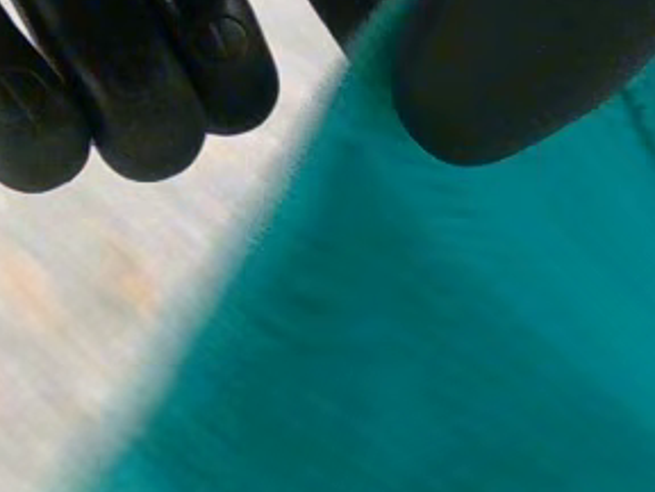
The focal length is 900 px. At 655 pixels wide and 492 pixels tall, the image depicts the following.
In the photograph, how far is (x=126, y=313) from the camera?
1.727ft

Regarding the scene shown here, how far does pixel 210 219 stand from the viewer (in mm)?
535

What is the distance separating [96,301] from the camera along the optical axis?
525 mm

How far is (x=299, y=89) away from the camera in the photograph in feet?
1.840

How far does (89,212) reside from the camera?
0.527 metres

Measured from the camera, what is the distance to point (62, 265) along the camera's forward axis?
52.5 cm

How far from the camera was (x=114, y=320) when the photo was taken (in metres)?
0.525
